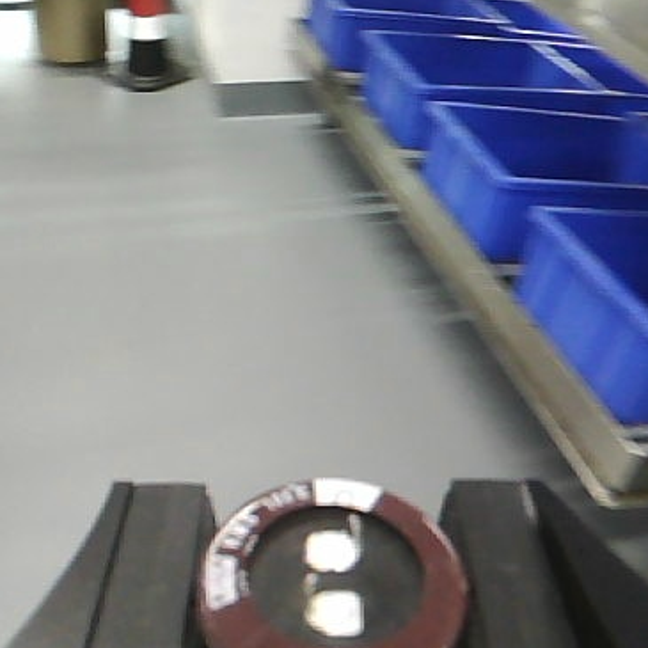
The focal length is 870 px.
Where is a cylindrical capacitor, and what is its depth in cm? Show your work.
Location: (332, 600)
Edge pixels: (201, 620), (462, 620)
Apparent size = 462 - 201 = 261 px
Physical size ≈ 3.0 cm
Distance = focal length * physical size / apparent size = 870 * 3.0 / 261 = 10.0 cm
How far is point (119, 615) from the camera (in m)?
0.10
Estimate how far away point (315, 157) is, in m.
2.45
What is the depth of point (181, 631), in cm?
9.8
